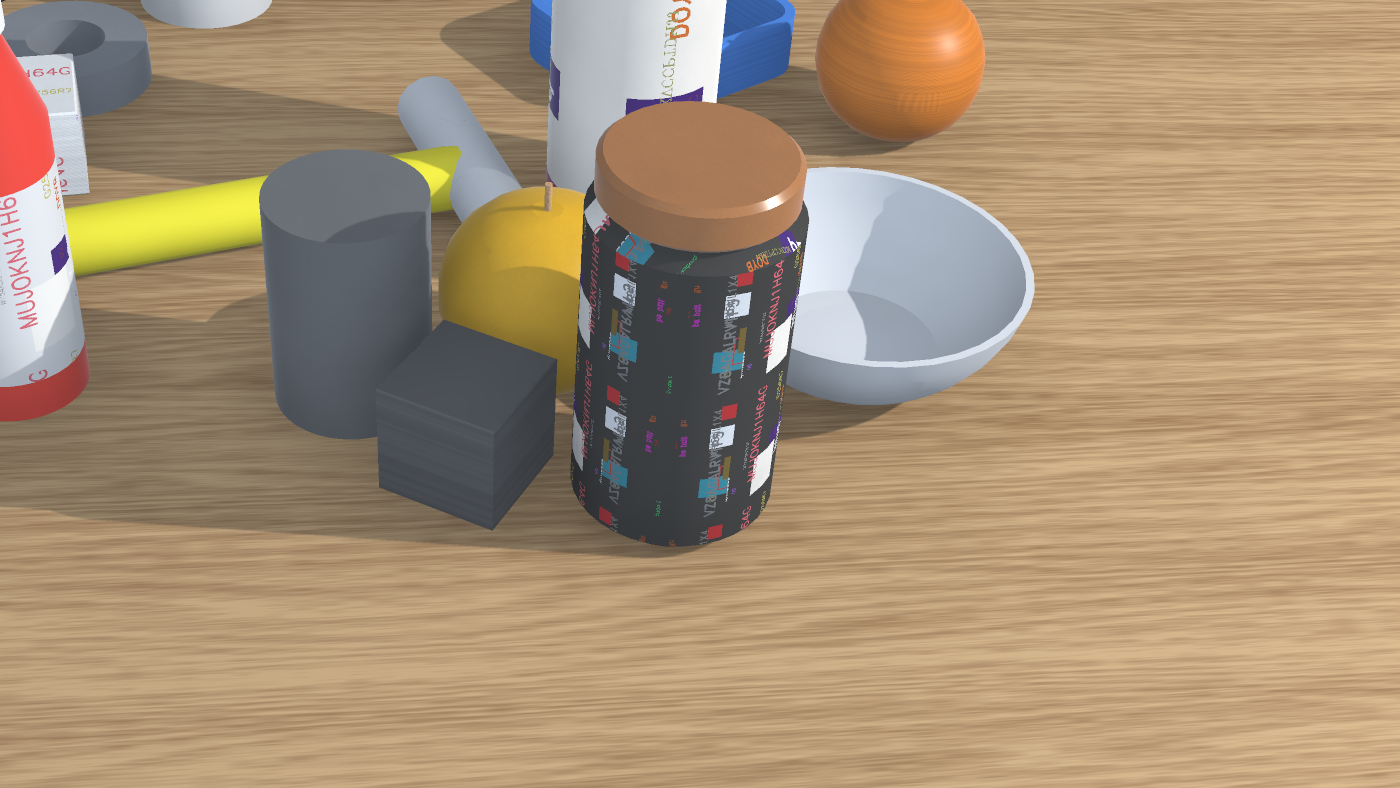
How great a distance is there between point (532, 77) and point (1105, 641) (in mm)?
382

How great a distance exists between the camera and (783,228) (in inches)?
21.03

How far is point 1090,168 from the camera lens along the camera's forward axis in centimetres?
80.4

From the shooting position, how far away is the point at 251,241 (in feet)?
2.30

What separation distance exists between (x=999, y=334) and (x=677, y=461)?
0.13 metres

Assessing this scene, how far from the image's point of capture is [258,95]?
79.5 cm

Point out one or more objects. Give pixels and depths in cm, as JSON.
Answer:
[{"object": "bowl", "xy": [900, 288], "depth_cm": 71.0}, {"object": "block", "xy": [466, 423], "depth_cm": 57.7}]

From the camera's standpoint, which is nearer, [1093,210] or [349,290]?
[349,290]

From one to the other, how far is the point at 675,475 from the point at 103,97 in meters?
0.34

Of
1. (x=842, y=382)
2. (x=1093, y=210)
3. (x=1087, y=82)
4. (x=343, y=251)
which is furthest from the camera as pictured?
(x=1087, y=82)

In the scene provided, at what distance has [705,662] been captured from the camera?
565mm

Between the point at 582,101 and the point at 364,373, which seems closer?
the point at 364,373

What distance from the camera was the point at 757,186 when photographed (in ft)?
1.73

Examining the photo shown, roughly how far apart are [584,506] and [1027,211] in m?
0.27

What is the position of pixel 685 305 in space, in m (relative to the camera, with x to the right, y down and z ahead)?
(-0.004, -0.025, 0.533)

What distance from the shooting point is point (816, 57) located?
79.5 centimetres

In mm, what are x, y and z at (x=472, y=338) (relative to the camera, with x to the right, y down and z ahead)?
(-75, -18, 610)

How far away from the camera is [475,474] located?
58.9cm
